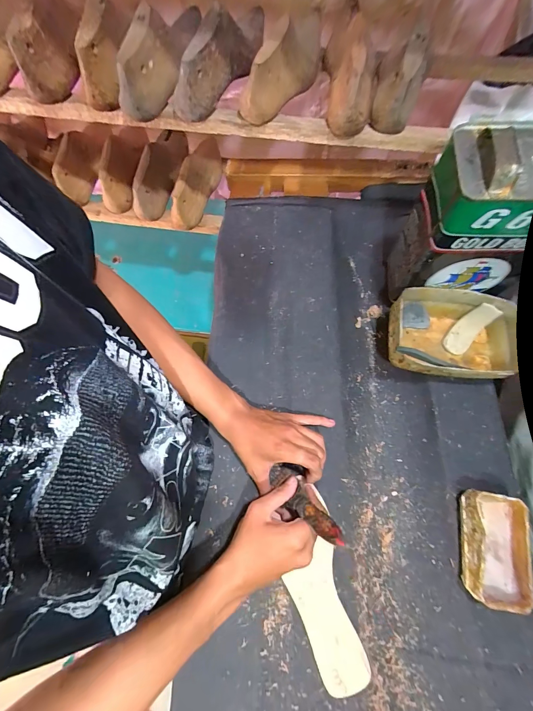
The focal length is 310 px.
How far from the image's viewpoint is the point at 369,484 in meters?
0.465

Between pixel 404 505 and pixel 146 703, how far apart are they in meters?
0.374

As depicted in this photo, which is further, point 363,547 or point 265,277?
point 265,277

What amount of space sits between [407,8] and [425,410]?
0.697 metres

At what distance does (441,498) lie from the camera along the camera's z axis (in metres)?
0.446

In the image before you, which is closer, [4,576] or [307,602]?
[4,576]

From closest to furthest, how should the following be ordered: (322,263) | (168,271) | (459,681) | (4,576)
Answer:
(4,576), (459,681), (322,263), (168,271)

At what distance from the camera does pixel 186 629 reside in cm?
30.7

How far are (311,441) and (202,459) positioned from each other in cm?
15.0

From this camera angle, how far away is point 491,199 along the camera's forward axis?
12.44 inches

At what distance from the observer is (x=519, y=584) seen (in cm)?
38.7

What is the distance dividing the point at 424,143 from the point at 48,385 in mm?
529

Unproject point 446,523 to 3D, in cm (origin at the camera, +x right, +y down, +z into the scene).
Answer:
(25.4, 23.8, 43.5)

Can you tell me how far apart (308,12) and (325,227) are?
0.344m

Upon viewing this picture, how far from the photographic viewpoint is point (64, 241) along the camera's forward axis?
0.240 m

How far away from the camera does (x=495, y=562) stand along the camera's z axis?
1.344ft

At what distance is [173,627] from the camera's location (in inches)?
12.09

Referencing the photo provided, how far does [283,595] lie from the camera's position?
1.324 feet

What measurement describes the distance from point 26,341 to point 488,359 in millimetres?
595

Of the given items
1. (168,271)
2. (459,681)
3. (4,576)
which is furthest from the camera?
(168,271)

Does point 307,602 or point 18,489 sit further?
point 307,602

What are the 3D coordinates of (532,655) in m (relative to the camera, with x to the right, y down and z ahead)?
(0.330, 0.371, 0.382)

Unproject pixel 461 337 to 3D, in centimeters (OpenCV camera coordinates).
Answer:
(31.8, -2.9, 50.3)
